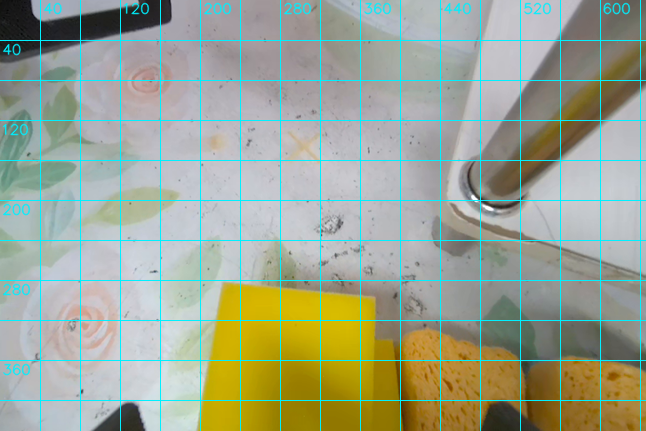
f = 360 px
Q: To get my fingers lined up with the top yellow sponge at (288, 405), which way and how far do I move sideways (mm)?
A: left: 9 millimetres
